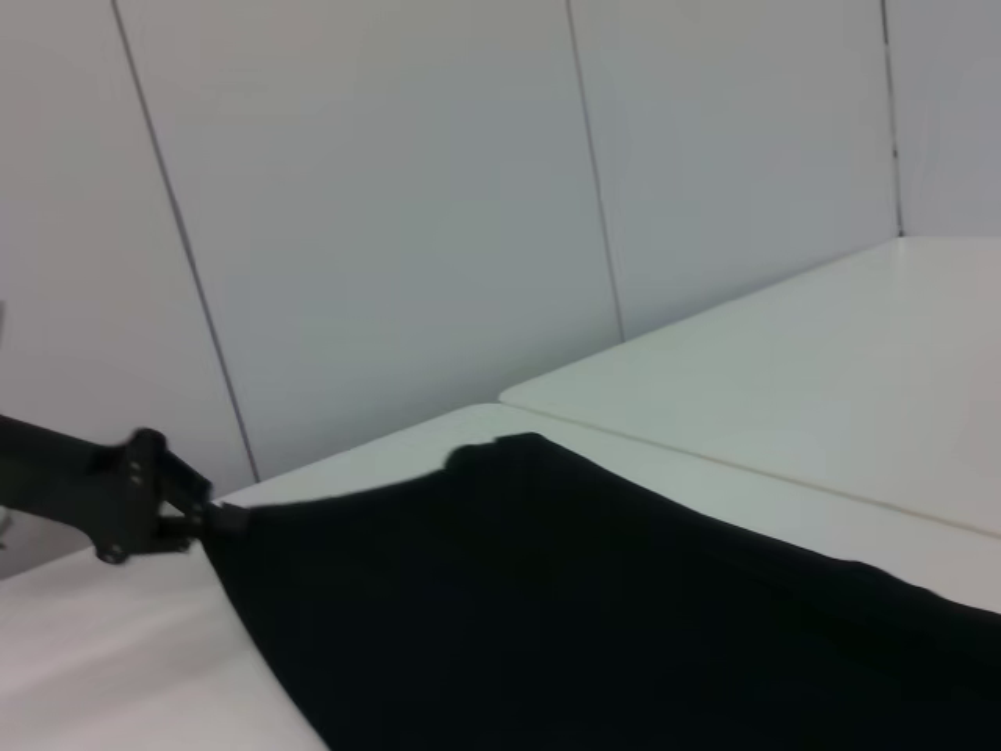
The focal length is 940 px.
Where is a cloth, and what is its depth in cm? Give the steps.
Pixel: (516, 598)
Edges: (227, 592), (928, 592)
Size in pixels = 928 - 227 = 701 px
Physical size ≈ 37.7 cm
Distance from the camera = focal length * physical size / size in pixels = 940 * 37.7 / 701 = 50.6 cm
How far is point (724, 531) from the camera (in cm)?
51.4
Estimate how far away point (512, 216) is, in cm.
89.0
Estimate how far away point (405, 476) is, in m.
0.71
